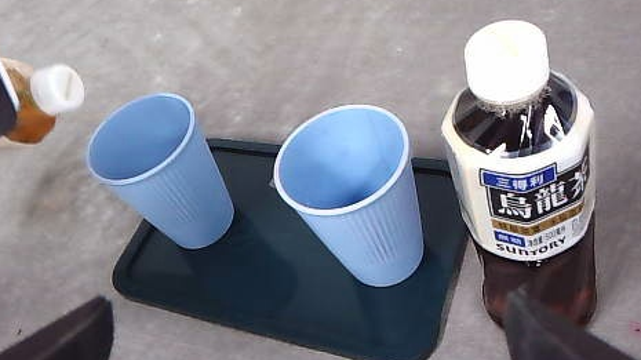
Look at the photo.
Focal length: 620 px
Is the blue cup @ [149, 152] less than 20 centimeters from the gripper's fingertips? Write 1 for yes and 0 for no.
0
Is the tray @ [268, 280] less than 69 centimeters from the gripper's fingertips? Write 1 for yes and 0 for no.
1
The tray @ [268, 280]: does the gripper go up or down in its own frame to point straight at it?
down
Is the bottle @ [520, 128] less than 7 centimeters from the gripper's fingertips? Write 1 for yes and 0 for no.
0
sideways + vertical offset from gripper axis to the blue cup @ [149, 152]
12.2 centimeters left, then 9.1 centimeters down
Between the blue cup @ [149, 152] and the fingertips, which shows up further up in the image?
the blue cup @ [149, 152]
